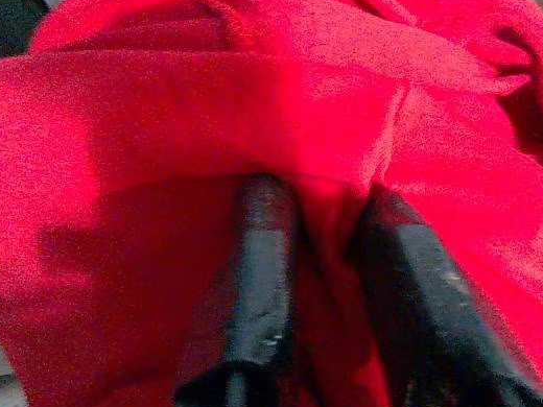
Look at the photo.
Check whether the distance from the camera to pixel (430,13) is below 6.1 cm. nope
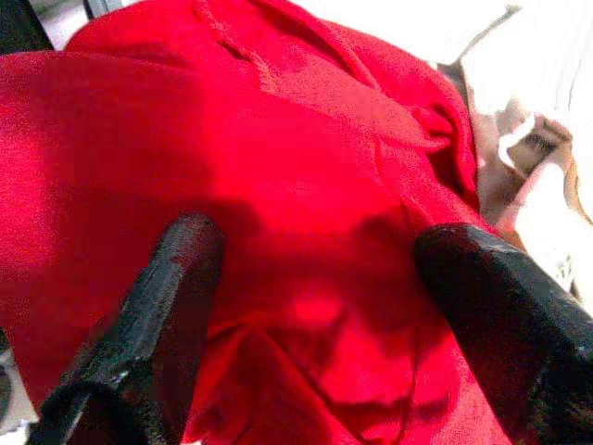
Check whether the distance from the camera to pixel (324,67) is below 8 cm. nope
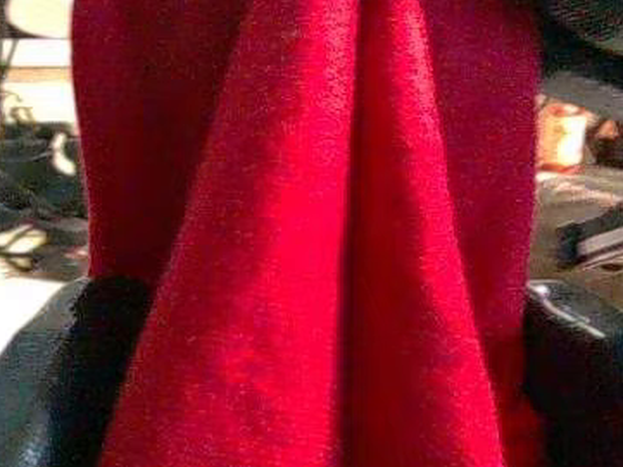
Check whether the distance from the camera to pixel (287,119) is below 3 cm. nope
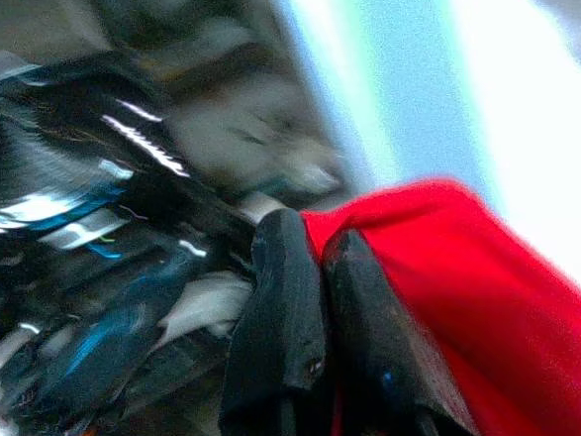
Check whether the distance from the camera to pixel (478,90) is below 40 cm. yep
